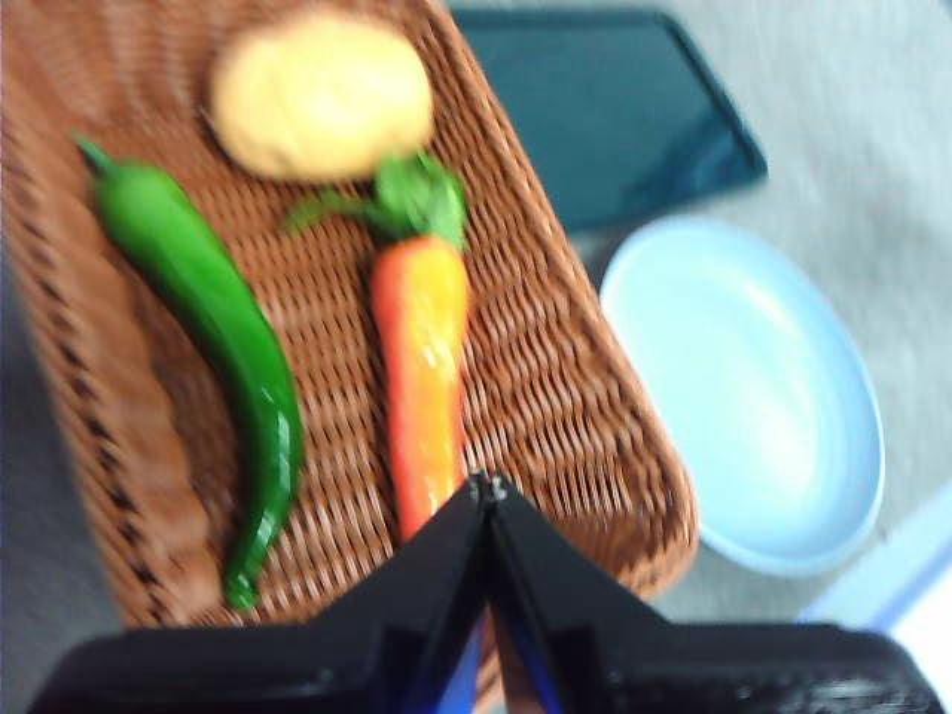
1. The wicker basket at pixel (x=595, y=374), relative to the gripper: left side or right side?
right
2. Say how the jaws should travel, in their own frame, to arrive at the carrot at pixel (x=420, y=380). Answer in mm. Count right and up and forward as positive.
-27, -30, 140
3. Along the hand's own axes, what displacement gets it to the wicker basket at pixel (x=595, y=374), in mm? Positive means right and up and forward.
45, -35, 158
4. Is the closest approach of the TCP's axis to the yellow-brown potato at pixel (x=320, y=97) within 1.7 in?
No
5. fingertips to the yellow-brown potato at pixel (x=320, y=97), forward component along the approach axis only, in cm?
17.3
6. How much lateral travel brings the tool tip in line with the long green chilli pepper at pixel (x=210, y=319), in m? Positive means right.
-0.097
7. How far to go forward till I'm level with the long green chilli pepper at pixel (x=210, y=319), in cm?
12.1
